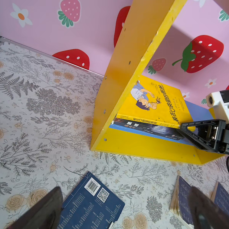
Q: Is the dark book @ (148,128) further left than the gripper is?
A: no
Q: What is the forward (approach-axis) distance from the jaw tips to the dark book @ (148,128)?
A: 211mm
